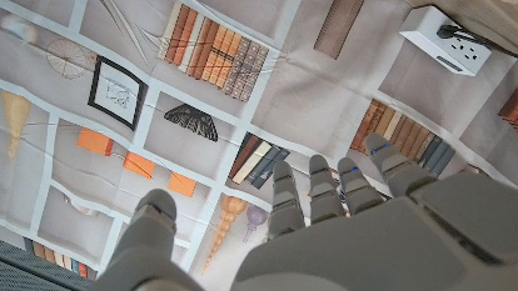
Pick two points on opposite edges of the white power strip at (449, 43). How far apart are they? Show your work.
True span ≈ 15.4 cm
Edge pixels: (409, 13), (481, 67)
Span in the image = sqrt((481 - 409)^2 + (67 - 13)^2) = 90 px
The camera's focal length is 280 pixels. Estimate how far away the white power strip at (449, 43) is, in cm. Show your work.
Depth = focal length * true span / span in the image = 280 * 15.4 / 90 = 47.9 cm
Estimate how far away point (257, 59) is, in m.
0.543
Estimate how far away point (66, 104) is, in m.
0.557
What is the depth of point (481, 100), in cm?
55.2
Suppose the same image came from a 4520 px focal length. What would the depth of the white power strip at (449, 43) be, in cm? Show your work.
Depth = focal length * true span / span in the image = 4520 * 15.4 / 90 = 773.4 cm
